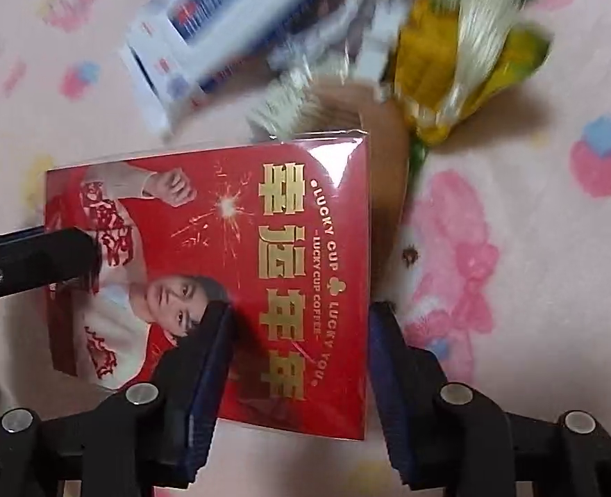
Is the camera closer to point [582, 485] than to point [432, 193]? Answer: yes
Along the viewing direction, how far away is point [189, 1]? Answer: 6.0 inches
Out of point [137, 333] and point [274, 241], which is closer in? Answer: point [274, 241]
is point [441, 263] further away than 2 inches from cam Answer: yes
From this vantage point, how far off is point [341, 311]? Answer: 4.5 inches
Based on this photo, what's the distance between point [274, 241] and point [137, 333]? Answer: 2.5 inches
